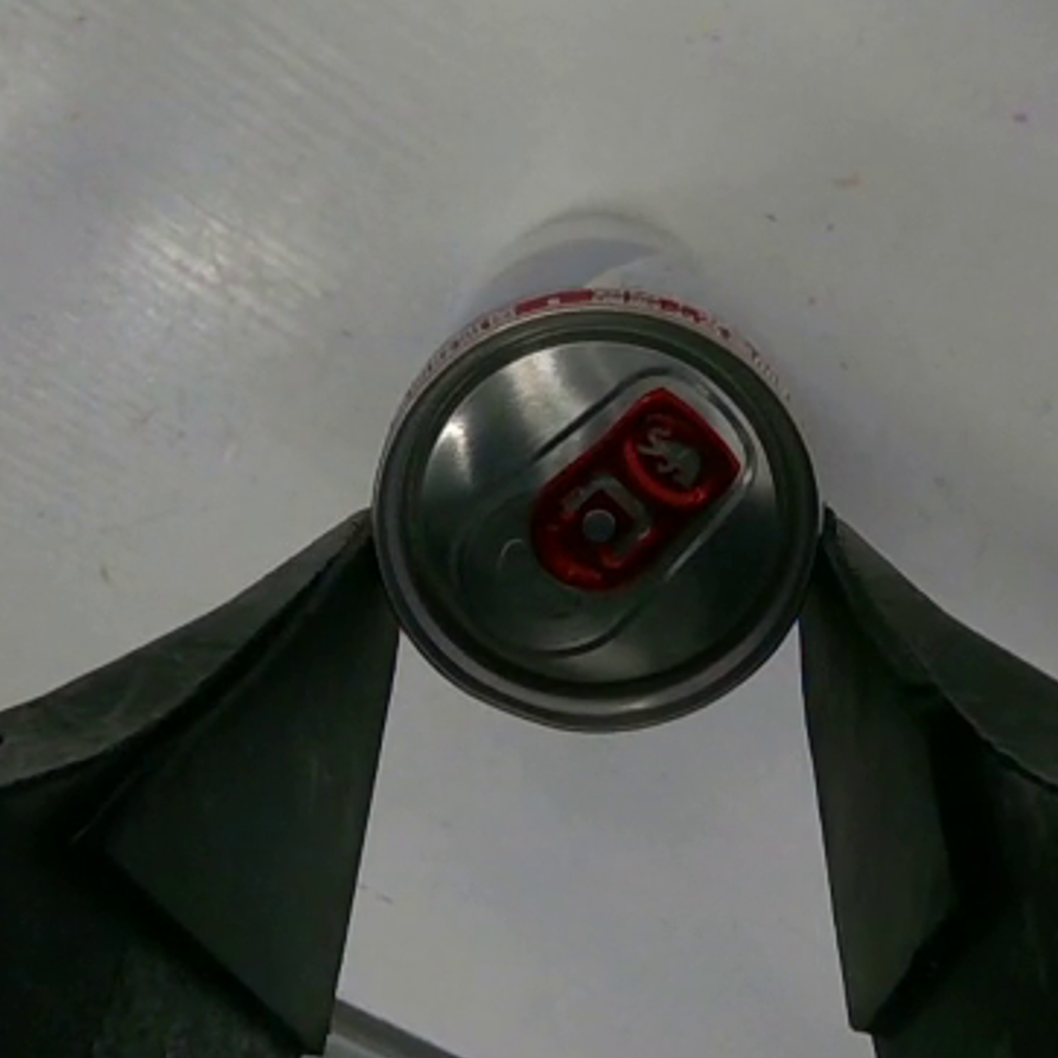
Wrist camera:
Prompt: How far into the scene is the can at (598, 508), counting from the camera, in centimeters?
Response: 13.0 centimeters

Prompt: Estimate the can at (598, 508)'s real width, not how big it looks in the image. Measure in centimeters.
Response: 5.1 centimeters

